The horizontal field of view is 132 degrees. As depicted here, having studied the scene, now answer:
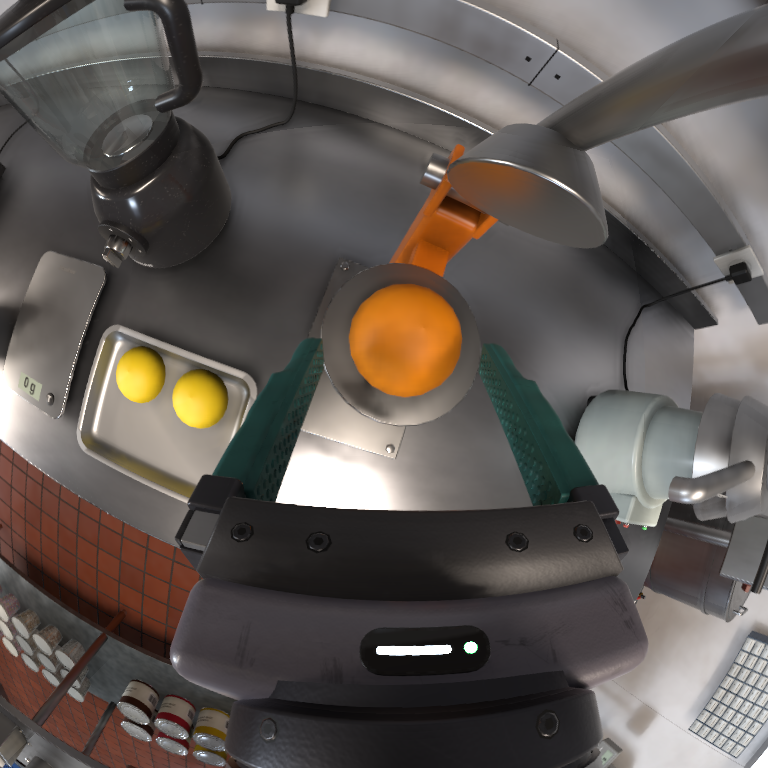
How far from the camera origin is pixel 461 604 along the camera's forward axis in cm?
4.4

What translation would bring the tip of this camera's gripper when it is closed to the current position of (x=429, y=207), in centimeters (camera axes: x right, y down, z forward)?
(1.8, -9.2, 1.2)

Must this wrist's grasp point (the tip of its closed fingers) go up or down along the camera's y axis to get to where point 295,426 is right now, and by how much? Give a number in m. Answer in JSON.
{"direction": "down", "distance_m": 0.030}

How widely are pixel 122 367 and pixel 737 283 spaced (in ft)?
3.060

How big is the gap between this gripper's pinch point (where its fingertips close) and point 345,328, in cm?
5.1

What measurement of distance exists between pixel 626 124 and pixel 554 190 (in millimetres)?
29

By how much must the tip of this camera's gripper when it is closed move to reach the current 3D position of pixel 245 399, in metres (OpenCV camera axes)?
(-0.172, 0.033, 0.199)

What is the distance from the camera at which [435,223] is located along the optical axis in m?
0.194

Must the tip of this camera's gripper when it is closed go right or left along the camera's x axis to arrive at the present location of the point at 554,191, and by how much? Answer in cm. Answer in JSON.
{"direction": "right", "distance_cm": 3.6}

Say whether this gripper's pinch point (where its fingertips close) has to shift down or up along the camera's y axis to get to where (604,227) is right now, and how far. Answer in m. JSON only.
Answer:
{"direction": "up", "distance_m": 0.031}

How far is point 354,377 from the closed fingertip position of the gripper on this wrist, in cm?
4.4

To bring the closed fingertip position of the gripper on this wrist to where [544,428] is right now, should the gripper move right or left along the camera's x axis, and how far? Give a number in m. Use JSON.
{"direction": "right", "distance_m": 0.044}

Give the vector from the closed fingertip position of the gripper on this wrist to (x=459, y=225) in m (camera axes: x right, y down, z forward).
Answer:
(0.038, -0.084, 0.021)

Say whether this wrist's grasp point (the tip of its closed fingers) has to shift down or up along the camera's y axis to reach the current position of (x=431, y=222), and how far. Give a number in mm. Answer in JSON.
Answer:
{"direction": "up", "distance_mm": 89}

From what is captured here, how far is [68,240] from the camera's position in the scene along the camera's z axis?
1.035 ft

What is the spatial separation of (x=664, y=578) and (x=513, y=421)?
4.665 ft

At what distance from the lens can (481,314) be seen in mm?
444

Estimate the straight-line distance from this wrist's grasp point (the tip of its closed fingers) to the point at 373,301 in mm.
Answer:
40

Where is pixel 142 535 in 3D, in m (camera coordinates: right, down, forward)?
(-1.042, 0.654, 1.065)

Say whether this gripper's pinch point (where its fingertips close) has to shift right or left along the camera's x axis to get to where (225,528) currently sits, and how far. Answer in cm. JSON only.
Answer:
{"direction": "left", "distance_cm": 4.0}
